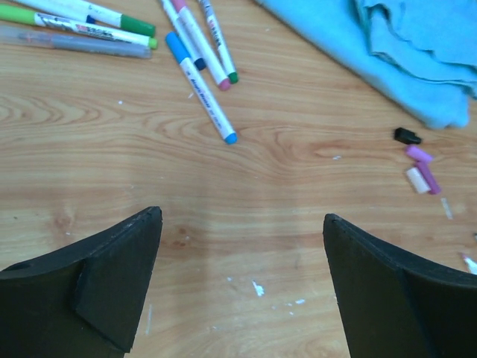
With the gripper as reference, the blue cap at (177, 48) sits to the left.
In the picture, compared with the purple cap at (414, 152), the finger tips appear lower.
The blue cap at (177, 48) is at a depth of 0.28 m.
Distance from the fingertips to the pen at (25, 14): 0.26 m.
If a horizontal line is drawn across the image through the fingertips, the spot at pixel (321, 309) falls below it.
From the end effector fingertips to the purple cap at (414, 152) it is 0.28 m.
